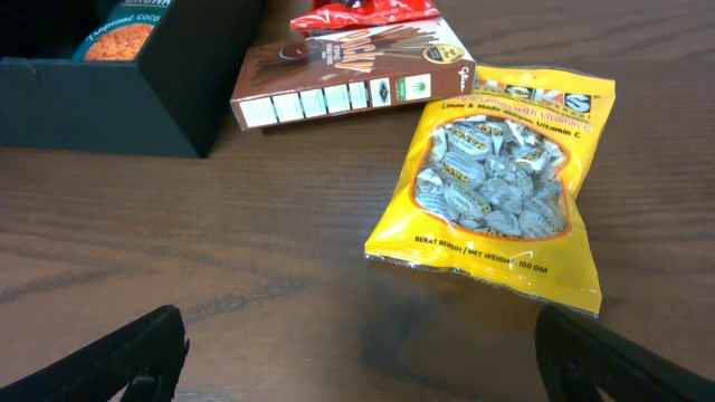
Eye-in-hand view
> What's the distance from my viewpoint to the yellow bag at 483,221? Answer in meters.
approximately 0.177 m
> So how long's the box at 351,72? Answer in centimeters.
approximately 14.3 cm
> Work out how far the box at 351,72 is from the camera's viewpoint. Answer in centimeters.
approximately 21.8 cm
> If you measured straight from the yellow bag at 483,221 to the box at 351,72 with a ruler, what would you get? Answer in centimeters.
approximately 11.6 cm
